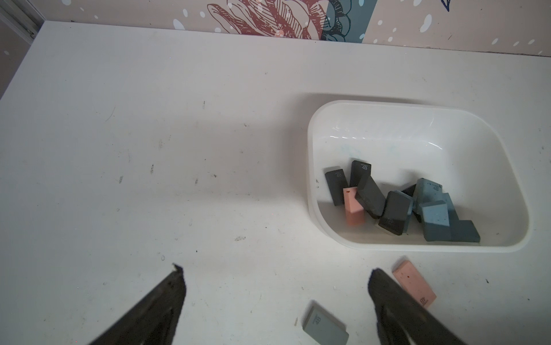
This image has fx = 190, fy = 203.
Aligning the claw with the grey eraser near (x=320, y=327) in the gripper's frame takes 5.0 centimetres right and 15.1 centimetres down.
The gap from the gripper tips to the black eraser near (x=335, y=177) is around 19.2 centimetres.
Relative to my fingers, the pink eraser near (x=406, y=273) is on my right.
The forward offset of the pink eraser near (x=406, y=273) from the gripper's fingertips along the tool axis is 9.2 centimetres.
